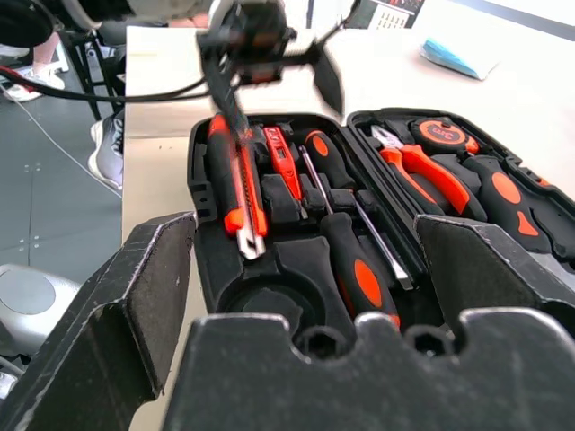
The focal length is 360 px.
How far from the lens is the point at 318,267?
8.37 inches

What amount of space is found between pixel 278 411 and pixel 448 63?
666 millimetres

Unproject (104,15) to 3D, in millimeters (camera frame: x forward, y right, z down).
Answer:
(274, -141, -152)

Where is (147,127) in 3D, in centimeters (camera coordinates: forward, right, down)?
(36.7, -14.2, -8.6)

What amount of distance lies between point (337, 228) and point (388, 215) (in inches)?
1.74

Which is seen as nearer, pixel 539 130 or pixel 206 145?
pixel 206 145

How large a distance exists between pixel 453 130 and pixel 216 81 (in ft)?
0.81

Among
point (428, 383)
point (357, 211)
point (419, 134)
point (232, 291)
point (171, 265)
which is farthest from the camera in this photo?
point (419, 134)

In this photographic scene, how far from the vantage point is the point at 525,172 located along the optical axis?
1.010 ft

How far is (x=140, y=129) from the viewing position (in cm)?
36.3

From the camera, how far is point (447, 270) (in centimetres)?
8.6

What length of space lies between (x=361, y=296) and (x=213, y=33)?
205 millimetres

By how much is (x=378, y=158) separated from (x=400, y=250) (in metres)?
0.10

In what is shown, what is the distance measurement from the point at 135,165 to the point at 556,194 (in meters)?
0.36

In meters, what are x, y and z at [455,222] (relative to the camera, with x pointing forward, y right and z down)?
(0.083, 0.040, 0.003)

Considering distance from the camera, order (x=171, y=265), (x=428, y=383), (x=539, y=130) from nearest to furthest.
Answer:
1. (x=428, y=383)
2. (x=171, y=265)
3. (x=539, y=130)

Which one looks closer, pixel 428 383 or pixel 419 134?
pixel 428 383

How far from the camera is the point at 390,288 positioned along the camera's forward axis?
21.8 cm

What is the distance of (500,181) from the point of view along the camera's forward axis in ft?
0.95

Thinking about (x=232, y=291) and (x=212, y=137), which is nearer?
(x=232, y=291)

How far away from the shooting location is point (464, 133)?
35.8cm

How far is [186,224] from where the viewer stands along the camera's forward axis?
0.314 ft

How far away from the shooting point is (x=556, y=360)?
0.141 ft
